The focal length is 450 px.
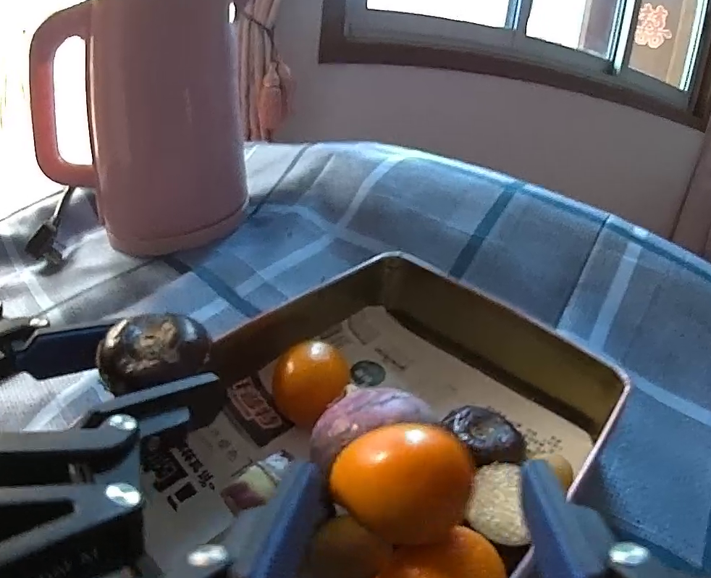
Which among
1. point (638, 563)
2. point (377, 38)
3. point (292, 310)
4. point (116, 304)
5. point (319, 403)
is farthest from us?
point (377, 38)

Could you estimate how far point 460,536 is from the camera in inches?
4.49

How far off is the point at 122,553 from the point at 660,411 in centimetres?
26.3

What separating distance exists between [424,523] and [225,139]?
1.073 feet

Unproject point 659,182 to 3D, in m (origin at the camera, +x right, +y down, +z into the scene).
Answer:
(1.385, -0.560, 1.674)

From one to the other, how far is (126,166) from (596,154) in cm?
164.3

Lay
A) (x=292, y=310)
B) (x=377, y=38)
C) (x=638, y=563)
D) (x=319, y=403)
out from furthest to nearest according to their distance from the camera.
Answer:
(x=377, y=38) → (x=292, y=310) → (x=319, y=403) → (x=638, y=563)

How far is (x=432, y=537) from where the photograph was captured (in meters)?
0.107

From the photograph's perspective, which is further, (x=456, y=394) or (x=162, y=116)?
(x=162, y=116)

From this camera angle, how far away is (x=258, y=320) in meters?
0.196

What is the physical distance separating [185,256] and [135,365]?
0.715 feet

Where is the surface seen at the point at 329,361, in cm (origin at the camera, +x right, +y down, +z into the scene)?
(-1.2, 3.2, 19.5)

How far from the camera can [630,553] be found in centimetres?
5.9

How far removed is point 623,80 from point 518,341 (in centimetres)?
175.5

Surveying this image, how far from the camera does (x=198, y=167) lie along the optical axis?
329mm

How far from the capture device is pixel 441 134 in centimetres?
122.6

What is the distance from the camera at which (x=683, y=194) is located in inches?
70.53

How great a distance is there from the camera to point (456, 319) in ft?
0.789

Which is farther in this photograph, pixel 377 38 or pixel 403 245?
pixel 377 38

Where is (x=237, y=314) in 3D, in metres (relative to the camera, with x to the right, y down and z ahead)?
(-0.074, 0.014, 0.268)

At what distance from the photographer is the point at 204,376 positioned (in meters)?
0.141

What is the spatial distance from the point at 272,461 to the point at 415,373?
0.350 ft

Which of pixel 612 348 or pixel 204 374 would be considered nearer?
pixel 204 374
